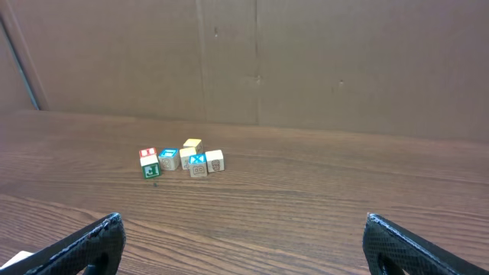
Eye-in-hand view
- closer to fingertips, the cube near <215, 156> vs the pale block near <192, 142>: The cube
